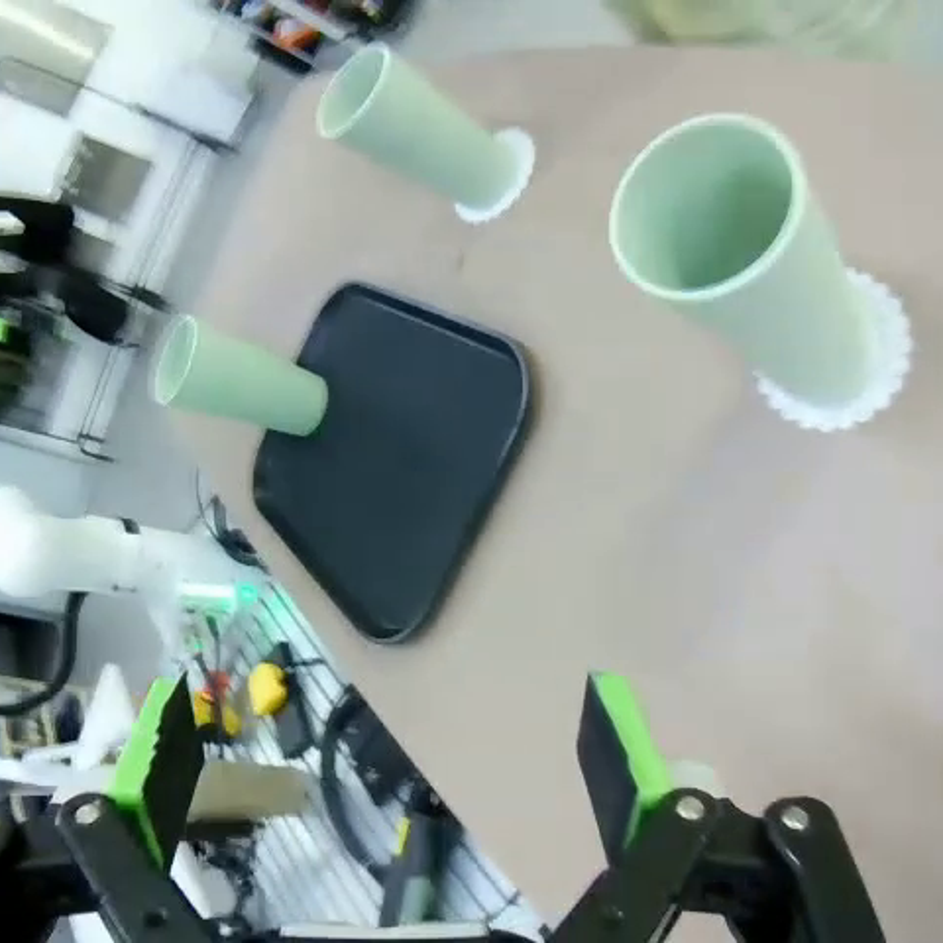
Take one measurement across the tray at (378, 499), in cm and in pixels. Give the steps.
True size ≈ 26.2 cm
Edges: (325, 590), (447, 315)
Size in the image = √((447 - 325)² + (590 - 315)²) = 301 px
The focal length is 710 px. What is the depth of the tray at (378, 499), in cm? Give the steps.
Distance from the camera = focal length · true size / size in the image = 710 · 26.2 / 301 = 61.8 cm
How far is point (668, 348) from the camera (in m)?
0.419
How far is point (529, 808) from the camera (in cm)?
42.4
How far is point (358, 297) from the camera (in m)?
0.711
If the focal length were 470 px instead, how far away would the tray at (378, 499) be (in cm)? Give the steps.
Distance from the camera = focal length · true size / size in the image = 470 · 26.2 / 301 = 40.9 cm
